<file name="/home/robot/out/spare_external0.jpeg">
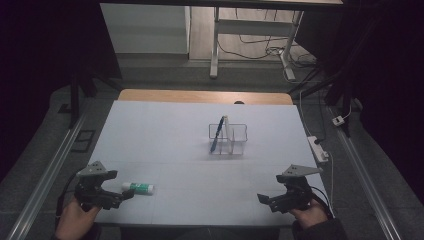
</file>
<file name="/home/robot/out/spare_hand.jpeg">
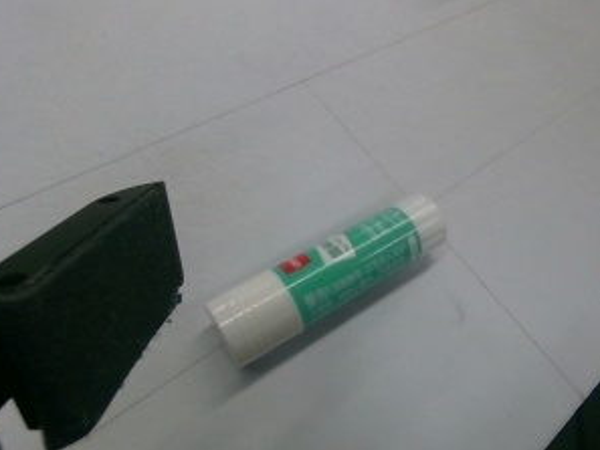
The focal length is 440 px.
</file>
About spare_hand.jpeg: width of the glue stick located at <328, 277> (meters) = 0.025
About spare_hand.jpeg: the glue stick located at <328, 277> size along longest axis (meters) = 0.095
